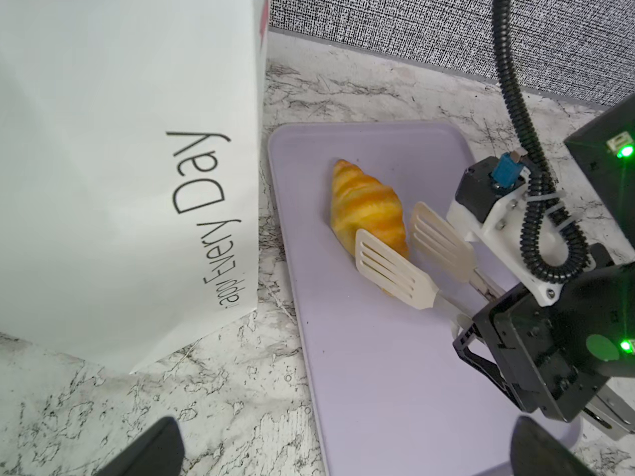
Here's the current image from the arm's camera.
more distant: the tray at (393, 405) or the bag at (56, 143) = tray
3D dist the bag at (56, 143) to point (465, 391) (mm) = 352
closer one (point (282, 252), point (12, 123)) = point (12, 123)
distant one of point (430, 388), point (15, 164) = point (430, 388)
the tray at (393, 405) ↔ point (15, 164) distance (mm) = 305
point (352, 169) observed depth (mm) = 352
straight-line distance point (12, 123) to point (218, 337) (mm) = 247
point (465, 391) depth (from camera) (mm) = 319
